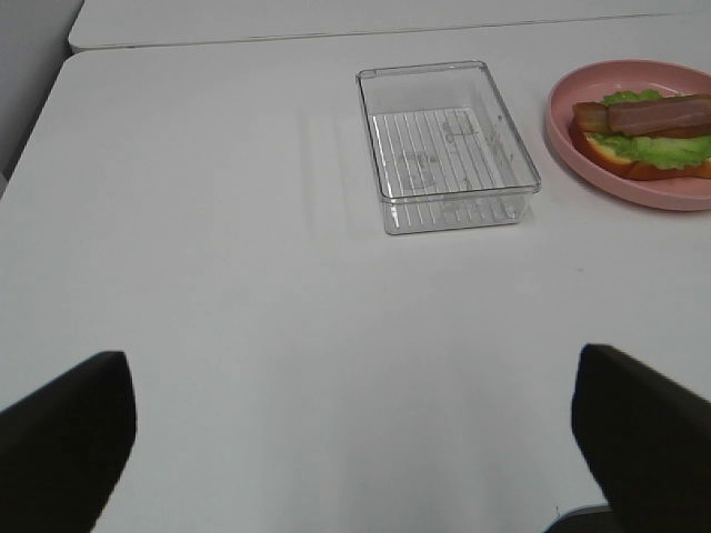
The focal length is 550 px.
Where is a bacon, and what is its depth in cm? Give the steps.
Position in the image: (633, 119)
Opposite edges: (658, 99), (661, 130)
Span in the image = sqrt((661 - 658)^2 + (130 - 99)^2) = 31 px
True span: about 3.1 cm
Depth = focal length * true span / span in the image = 550 * 3.1 / 31 = 55.0 cm
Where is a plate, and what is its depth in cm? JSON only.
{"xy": [596, 80], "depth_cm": 59.8}
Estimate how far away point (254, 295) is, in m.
0.437
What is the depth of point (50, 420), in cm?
8.9
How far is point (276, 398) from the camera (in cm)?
38.0
